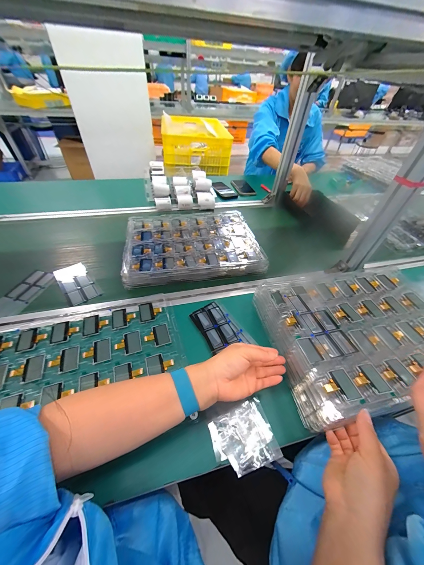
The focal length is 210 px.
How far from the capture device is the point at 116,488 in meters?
0.279

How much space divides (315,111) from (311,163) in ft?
0.761

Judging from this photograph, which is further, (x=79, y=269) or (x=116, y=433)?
(x=79, y=269)

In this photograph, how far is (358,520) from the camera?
20.2 cm

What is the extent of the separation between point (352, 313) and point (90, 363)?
0.515 metres

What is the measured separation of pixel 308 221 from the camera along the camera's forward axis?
34.51 inches

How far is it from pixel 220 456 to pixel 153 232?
541 millimetres

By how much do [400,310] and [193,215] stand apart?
585mm

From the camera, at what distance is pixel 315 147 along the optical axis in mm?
1137

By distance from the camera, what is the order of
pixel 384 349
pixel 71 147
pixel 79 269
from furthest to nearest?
1. pixel 71 147
2. pixel 79 269
3. pixel 384 349

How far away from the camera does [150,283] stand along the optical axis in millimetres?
509

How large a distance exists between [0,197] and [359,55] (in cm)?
137.8

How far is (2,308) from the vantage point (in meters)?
0.456

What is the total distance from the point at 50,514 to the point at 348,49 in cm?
90.0

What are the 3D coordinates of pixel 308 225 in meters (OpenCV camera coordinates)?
(0.405, -0.240, 0.885)

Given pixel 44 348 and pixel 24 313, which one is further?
pixel 24 313

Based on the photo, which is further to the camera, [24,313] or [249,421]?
[24,313]

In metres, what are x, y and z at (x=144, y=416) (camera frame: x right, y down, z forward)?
(-0.081, 0.160, 0.253)

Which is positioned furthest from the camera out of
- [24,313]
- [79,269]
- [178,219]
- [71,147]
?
[71,147]

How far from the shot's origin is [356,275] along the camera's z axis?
501 millimetres

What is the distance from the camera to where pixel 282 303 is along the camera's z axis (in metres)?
0.432

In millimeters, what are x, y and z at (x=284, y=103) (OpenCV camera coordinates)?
(329, -811, 956)

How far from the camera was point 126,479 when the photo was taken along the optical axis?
0.286m
